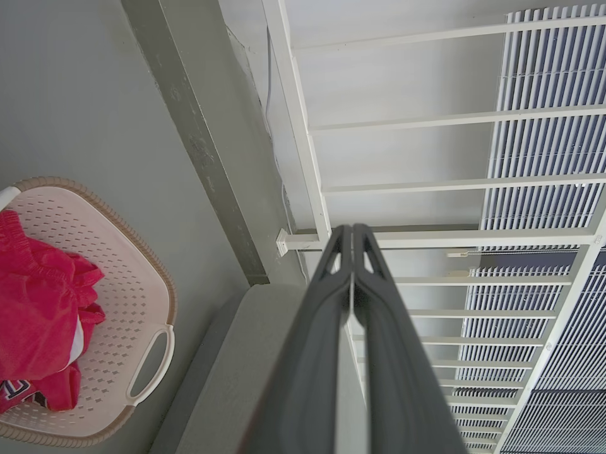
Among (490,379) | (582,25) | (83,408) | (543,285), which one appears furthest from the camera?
(490,379)

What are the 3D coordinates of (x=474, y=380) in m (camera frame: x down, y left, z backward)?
(0.715, -0.788, -1.349)

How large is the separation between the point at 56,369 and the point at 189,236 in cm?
39.9

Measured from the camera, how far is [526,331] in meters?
1.15

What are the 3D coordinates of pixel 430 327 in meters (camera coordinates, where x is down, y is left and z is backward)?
(0.428, -0.536, -1.264)

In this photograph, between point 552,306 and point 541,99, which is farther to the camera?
point 552,306

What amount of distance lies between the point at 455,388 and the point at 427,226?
2.795 feet

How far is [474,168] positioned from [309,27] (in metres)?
0.69

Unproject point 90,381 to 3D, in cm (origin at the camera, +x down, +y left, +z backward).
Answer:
(20.8, 28.6, -44.3)

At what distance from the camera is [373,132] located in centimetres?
100.4

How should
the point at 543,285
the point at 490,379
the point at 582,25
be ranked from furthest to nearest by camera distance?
the point at 490,379, the point at 543,285, the point at 582,25

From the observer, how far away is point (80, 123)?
514 millimetres

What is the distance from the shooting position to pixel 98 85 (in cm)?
54.2

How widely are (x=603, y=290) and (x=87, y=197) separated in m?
1.47

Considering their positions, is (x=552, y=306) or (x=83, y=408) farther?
(x=552, y=306)

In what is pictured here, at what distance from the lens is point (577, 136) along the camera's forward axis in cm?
66.6

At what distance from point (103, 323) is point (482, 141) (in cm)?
107.0

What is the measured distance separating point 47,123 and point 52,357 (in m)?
0.32

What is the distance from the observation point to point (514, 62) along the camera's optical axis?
626mm

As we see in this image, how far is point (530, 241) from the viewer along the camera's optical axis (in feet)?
2.80

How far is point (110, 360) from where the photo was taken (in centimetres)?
46.2

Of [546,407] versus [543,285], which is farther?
[546,407]

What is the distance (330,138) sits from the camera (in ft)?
3.44
